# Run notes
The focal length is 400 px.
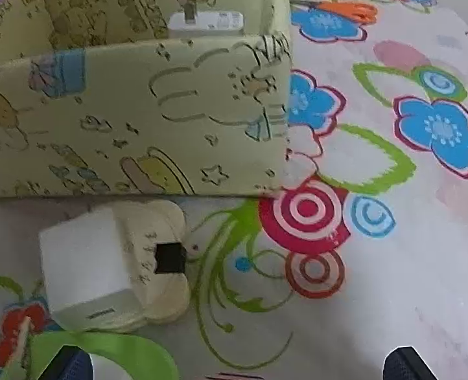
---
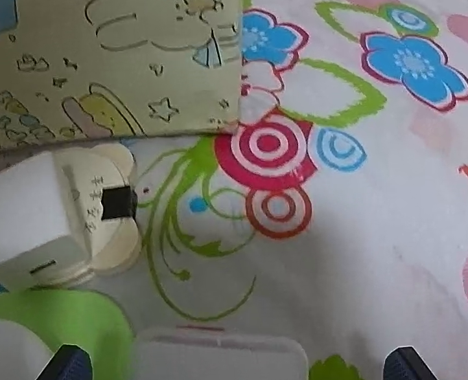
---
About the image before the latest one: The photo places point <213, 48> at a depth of 150 mm.
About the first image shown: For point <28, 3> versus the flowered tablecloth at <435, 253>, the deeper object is point <28, 3>.
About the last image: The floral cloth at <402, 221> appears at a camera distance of 174 mm.
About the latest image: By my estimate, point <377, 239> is 168 mm from the camera.
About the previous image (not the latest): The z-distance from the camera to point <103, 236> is 173 mm.
